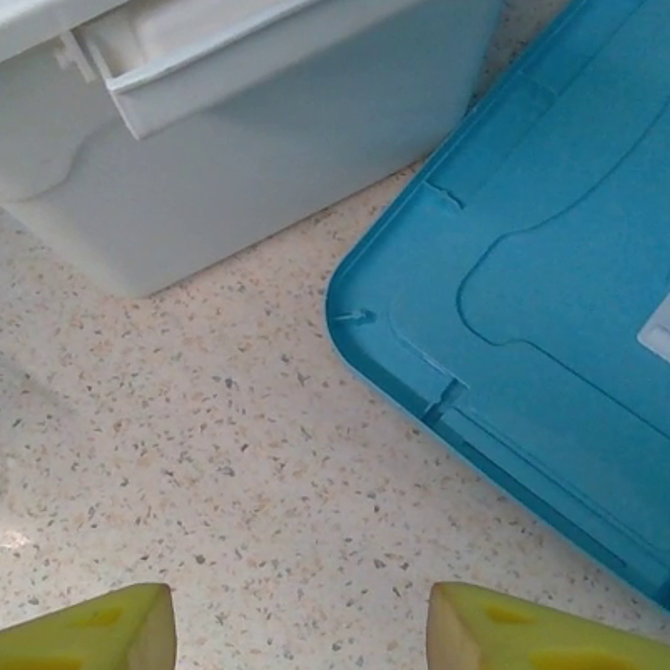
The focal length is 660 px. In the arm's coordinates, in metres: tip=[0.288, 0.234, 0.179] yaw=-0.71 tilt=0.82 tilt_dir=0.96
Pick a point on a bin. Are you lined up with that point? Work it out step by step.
Bin: pixel (159, 116)
Where the gripper would land if it went straight down: (343, 617)
Gap right in the picture ≈ -0.031 m
Gap up in the picture ≈ 0.104 m
Picture right, in the arm's axes = (cos(yaw), sin(yaw)) = (cos(-0.71), sin(-0.71)) = (0.758, -0.652)
Picture up, in the arm's axes = (-sin(yaw), cos(yaw)) = (0.652, 0.758)
Move = gap right * picture right + gap up * picture up = -0.031 * (0.758, -0.652) + 0.104 * (0.652, 0.758) = (0.044, 0.099) m
Goal = tip + move = (0.288, 0.234) + (0.044, 0.099) = (0.332, 0.333) m
Distance to move = sqrt(0.044^2 + 0.099^2) = 0.108 m
Lined up (within 0.02 m)? 0.108 >= 0.02, so no
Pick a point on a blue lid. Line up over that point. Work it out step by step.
Blue lid: pixel (585, 294)
Where the gripper would land if it went straight down: (343, 617)
Gap right in the picture ≈ 0.105 m
Gap up in the picture ≈ 0.125 m
Picture right, in the arm's axes = (cos(yaw), sin(yaw)) = (cos(-0.71), sin(-0.71)) = (0.758, -0.652)
Picture up, in the arm's axes = (-sin(yaw), cos(yaw)) = (0.652, 0.758)
Move = gap right * picture right + gap up * picture up = 0.105 * (0.758, -0.652) + 0.125 * (0.652, 0.758) = (0.161, 0.026) m
Goal = tip + move = (0.288, 0.234) + (0.161, 0.026) = (0.449, 0.260) m
Distance to move = sqrt(0.161^2 + 0.026^2) = 0.163 m
Already lined up (within 0.02 m)? 0.163 >= 0.02, so no
